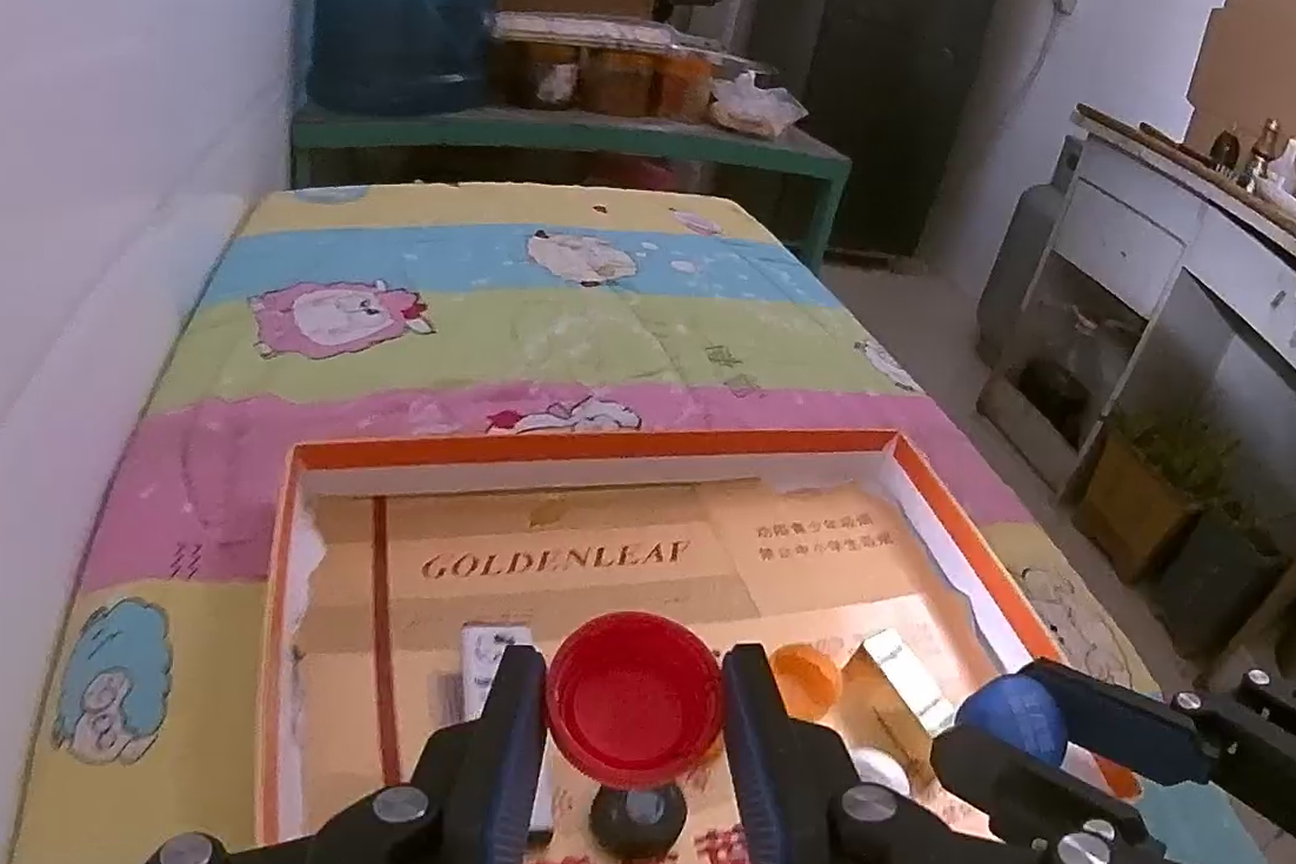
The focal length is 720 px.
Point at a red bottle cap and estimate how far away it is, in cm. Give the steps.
Pixel: (635, 689)
Endpoints: (633, 611), (633, 787)
Size in pixels = 787 - 611 = 176 px
True size: about 3.0 cm
Distance from the camera = focal length * true size / size in pixels = 720 * 3.0 / 176 = 12.3 cm
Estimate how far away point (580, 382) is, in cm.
40.6
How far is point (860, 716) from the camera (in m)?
0.260
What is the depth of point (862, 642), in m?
0.266
